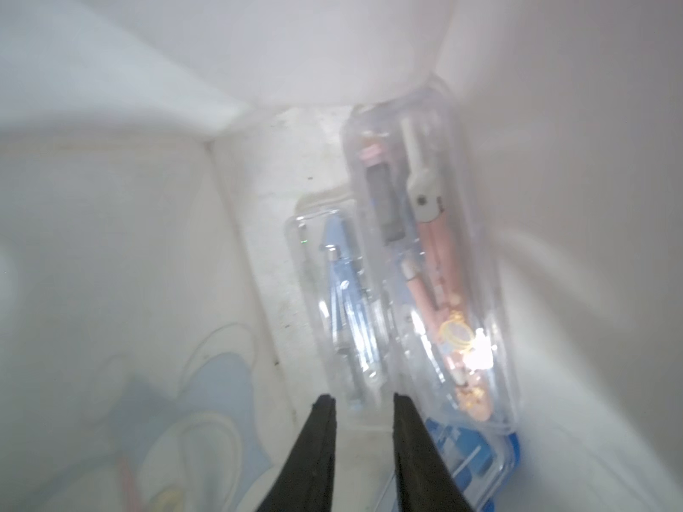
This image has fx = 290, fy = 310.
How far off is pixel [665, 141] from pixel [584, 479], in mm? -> 136 mm
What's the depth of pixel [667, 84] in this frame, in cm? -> 7.1 cm
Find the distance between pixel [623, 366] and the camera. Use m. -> 0.097 m
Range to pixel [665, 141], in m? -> 0.074 m
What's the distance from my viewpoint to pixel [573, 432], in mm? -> 121 mm
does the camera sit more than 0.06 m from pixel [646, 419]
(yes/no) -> yes
